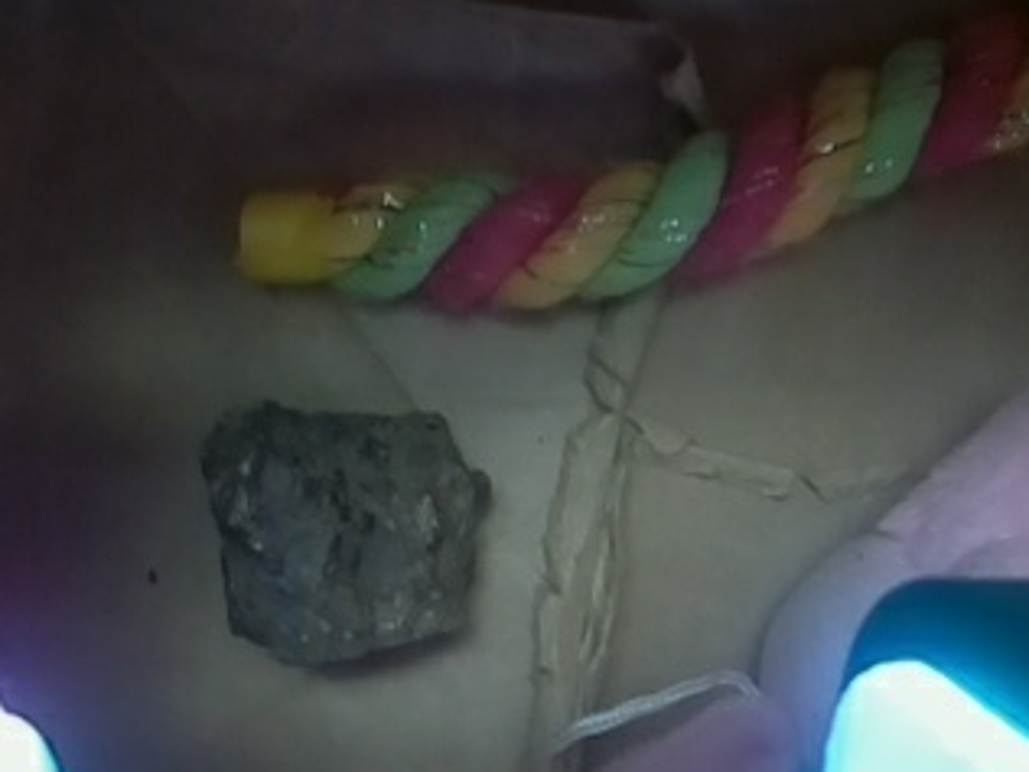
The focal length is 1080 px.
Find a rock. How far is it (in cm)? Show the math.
Location: (350, 516)
Edge pixels: (223, 534), (477, 534)
Size in the image = 477 - 223 = 254 px
Physical size ≈ 3.2 cm
Depth = focal length * physical size / size in the image = 1080 * 3.2 / 254 = 13.6 cm
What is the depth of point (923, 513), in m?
0.13
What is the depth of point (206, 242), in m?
0.15
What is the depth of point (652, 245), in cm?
13.3
